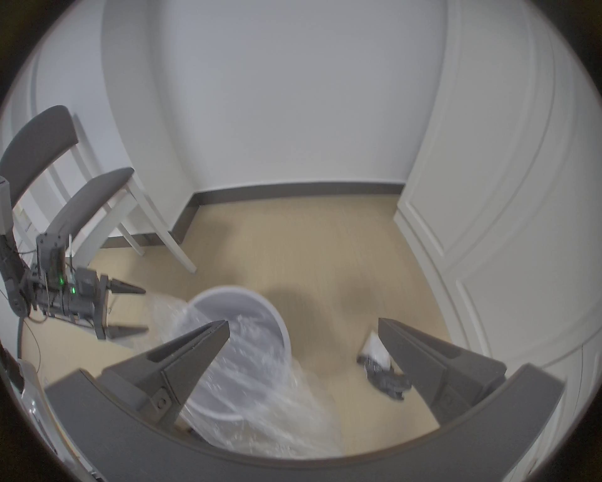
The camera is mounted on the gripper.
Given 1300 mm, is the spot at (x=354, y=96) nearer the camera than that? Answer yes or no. Yes
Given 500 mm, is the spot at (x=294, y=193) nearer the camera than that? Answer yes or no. No
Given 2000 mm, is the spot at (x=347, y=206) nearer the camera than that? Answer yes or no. Yes
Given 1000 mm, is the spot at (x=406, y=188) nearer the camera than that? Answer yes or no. Yes
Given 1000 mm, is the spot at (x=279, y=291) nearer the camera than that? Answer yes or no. Yes
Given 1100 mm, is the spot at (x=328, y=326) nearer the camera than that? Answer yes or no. Yes
